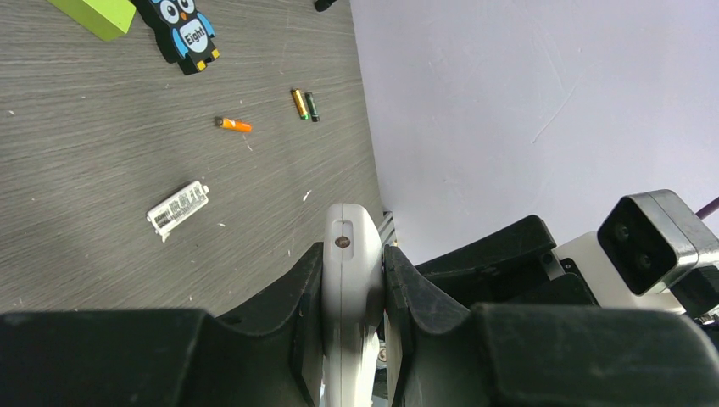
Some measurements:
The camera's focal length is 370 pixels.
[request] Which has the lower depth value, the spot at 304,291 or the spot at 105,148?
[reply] From the camera's viewpoint, the closer of the spot at 304,291 and the spot at 105,148 is the spot at 304,291.
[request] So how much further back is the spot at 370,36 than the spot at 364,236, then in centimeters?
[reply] The range offset of the spot at 370,36 beyond the spot at 364,236 is 58.7 centimetres.
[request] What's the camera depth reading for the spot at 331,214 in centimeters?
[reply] From the viewpoint of this photo, the spot at 331,214 is 13.1 centimetres away.
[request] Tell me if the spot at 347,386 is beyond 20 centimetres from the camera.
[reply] no
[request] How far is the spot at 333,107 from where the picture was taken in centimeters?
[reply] The camera is separated from the spot at 333,107 by 60.8 centimetres.
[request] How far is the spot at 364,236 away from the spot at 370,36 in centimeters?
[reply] Between the spot at 364,236 and the spot at 370,36, the distance is 67.7 centimetres.
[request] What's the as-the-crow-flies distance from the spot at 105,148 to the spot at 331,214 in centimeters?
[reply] Taking depth into account, the spot at 105,148 and the spot at 331,214 are 22.8 centimetres apart.
